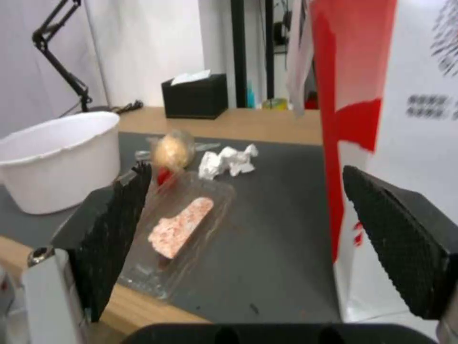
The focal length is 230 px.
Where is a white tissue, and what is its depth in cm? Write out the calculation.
Location: (234, 160)
Endpoints: (199, 165), (250, 159)
Span in pixels = √((250 − 199)² + (165 − 159)²) = 51 px
Real span ≈ 10.8 cm
Depth = focal length × real span / span in pixels = 230 × 10.8 / 51 = 48.7 cm
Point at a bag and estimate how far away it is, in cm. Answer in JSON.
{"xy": [387, 53], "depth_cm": 15.5}
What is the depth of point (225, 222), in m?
0.361
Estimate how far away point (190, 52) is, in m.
0.916
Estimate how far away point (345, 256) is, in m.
0.214
